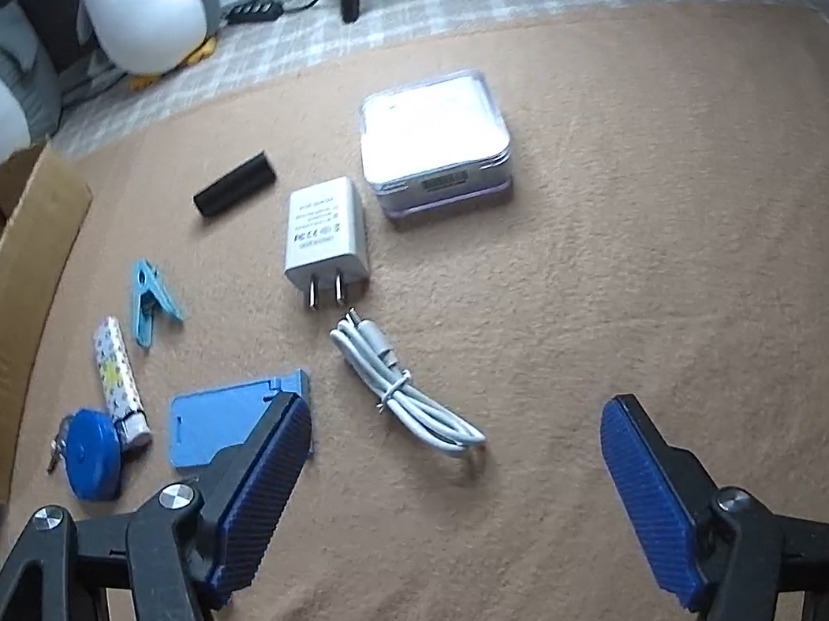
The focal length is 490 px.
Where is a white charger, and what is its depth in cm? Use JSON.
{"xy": [326, 236], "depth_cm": 21.5}
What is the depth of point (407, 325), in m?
0.21
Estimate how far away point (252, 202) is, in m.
0.27
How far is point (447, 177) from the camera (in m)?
0.23
